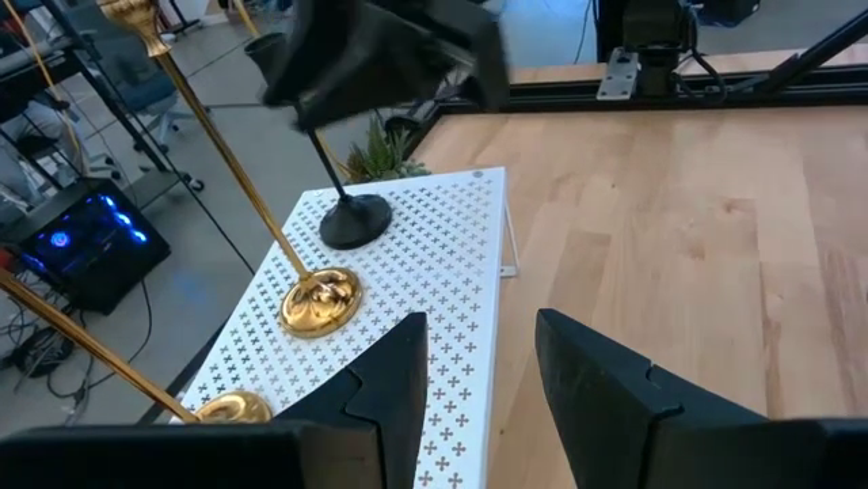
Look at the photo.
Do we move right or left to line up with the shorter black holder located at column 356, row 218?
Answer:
left
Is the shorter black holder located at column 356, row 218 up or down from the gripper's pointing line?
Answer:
down
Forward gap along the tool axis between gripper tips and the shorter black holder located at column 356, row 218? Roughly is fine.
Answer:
28 centimeters
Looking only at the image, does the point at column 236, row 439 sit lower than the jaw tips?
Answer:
yes
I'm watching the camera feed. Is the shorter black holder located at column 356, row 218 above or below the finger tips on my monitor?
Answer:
above
